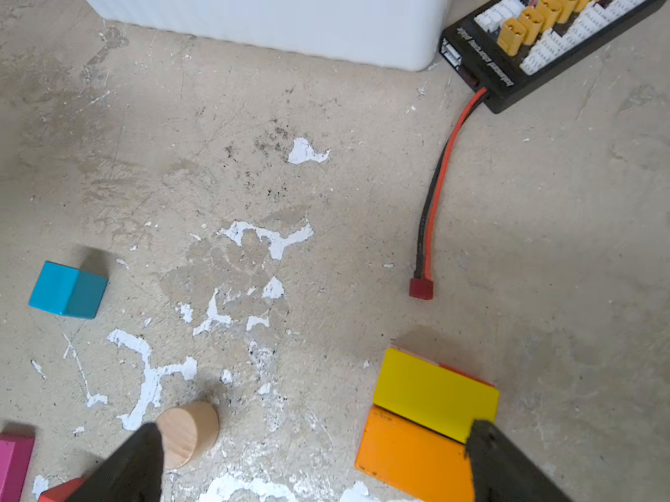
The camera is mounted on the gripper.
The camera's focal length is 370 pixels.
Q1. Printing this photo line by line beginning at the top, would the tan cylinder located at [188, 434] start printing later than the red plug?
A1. Yes

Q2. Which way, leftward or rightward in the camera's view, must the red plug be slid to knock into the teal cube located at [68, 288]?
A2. Leftward

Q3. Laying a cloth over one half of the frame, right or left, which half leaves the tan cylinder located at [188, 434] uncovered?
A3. Right

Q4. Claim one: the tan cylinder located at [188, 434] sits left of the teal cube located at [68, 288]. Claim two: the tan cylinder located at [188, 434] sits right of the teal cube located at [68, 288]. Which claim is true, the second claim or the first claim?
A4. The second claim

